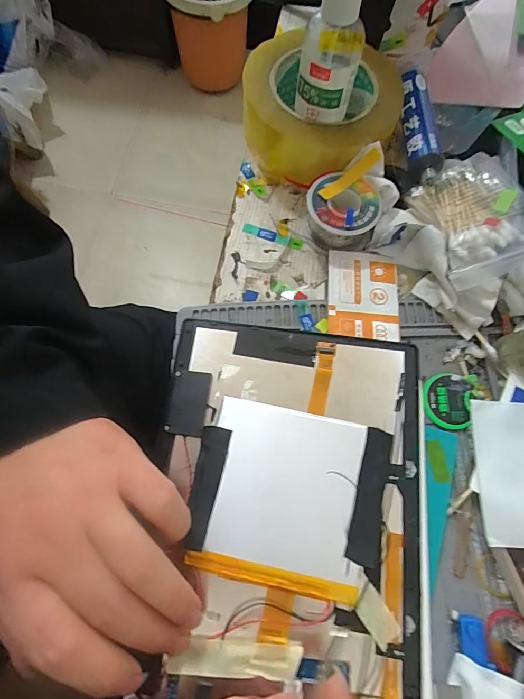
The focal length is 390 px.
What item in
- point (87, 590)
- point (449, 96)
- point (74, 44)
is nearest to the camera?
point (87, 590)

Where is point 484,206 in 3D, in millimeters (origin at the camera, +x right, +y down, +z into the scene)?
(156, -100, 272)

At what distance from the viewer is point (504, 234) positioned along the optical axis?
26.2 centimetres

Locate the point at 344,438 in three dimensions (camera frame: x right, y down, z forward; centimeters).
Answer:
(5.0, 5.4, 23.5)

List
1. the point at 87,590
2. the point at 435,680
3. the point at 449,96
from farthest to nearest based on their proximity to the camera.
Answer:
1. the point at 449,96
2. the point at 435,680
3. the point at 87,590

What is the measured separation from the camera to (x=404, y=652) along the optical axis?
20.1 cm

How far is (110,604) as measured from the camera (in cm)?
16.4

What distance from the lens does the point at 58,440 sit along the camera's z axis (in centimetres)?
18.5

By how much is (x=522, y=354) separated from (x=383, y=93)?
218 mm

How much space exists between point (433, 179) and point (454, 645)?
304mm

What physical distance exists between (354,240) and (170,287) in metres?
0.885

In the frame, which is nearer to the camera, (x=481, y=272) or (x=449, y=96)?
(x=481, y=272)

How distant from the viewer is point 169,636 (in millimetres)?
187

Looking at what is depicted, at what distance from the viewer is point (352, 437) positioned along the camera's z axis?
235 mm

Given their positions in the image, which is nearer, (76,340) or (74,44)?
(76,340)

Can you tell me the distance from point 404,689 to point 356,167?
1.045 feet

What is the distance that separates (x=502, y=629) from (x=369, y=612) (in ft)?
0.273

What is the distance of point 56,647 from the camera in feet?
0.496

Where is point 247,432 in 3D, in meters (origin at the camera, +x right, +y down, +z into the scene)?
(-0.009, 0.051, 0.237)

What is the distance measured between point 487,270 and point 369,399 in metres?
0.121

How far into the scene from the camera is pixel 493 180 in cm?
27.7

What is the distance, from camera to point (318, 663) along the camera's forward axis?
0.200 metres

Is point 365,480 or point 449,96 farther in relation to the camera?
point 449,96
